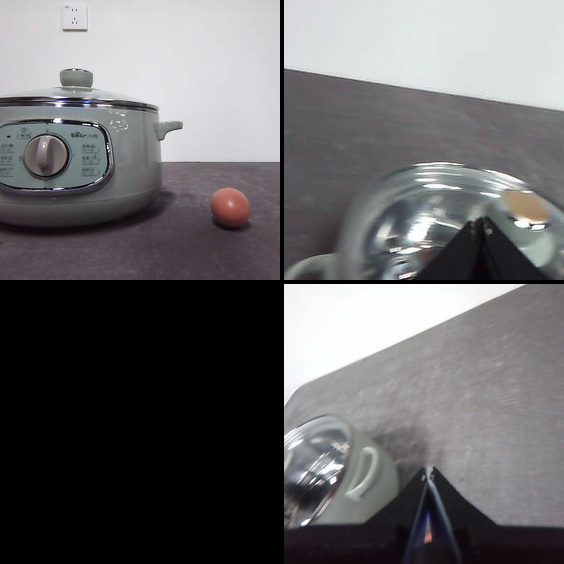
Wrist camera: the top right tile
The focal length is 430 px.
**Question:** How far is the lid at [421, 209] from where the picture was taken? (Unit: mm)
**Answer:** 377 mm.

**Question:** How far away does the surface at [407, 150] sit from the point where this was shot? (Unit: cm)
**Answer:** 67.1 cm.

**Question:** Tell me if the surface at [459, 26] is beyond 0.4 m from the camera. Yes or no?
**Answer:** Yes.

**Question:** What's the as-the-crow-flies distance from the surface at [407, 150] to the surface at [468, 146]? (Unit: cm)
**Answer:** 11.9 cm.

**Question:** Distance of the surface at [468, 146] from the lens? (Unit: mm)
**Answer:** 733 mm.

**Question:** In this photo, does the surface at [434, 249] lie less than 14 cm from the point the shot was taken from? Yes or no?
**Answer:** No.

